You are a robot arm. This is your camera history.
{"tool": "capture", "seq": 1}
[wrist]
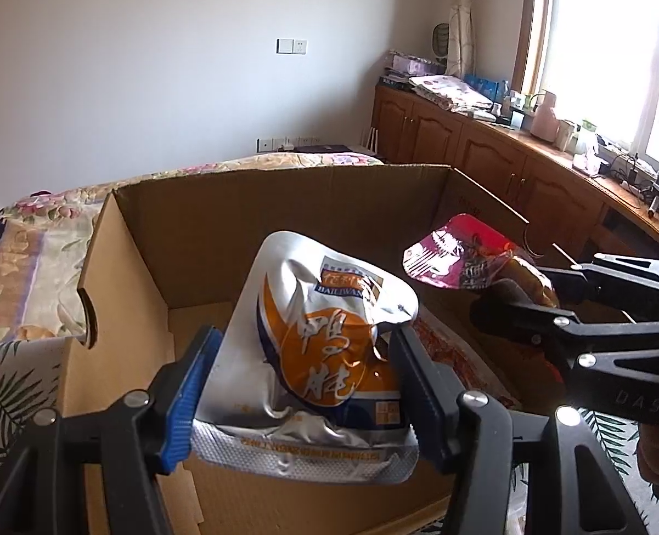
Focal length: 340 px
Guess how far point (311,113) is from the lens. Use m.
1.86 m
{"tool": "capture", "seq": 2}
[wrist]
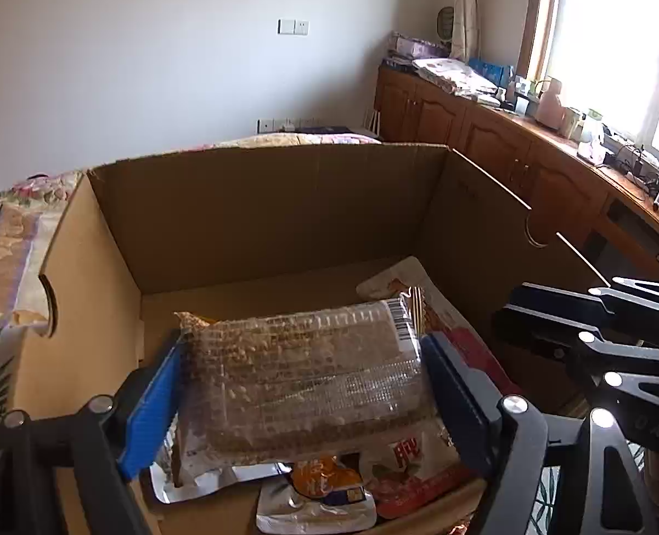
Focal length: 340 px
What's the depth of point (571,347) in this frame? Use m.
0.11 m
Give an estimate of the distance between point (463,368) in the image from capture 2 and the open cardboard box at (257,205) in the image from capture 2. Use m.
0.20 m
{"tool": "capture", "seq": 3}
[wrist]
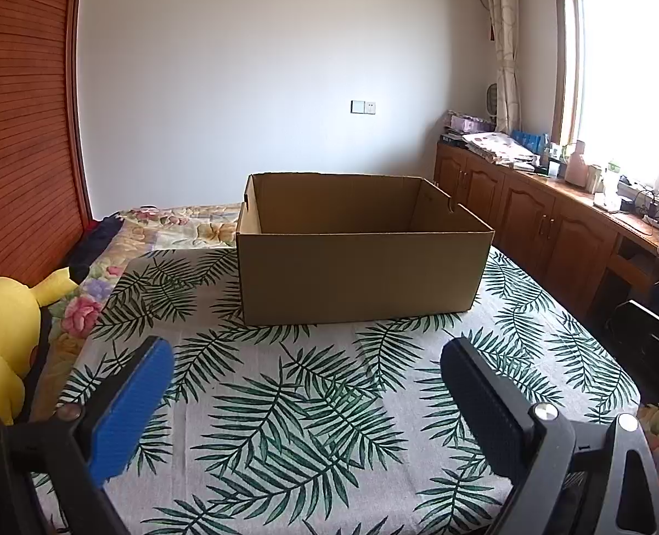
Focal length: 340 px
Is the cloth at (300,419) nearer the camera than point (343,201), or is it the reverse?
the cloth at (300,419)
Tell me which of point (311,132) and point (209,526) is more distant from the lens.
point (311,132)
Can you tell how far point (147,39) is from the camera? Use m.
1.48 m
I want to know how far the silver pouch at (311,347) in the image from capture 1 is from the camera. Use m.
0.10 m
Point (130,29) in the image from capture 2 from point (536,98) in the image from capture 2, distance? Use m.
2.02 m
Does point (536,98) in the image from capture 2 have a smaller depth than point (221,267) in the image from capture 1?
no
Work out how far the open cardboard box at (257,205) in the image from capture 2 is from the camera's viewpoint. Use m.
0.25 m
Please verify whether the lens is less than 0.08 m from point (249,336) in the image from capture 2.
no
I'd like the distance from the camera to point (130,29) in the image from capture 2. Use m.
1.11 m
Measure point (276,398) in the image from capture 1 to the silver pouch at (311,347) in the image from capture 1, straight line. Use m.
0.02 m
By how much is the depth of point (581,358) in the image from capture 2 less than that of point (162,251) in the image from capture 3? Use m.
0.43 m
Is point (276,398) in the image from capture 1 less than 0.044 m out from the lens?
no
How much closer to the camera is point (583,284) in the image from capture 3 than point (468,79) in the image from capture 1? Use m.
0.40 m
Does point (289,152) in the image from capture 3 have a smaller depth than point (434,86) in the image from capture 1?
no
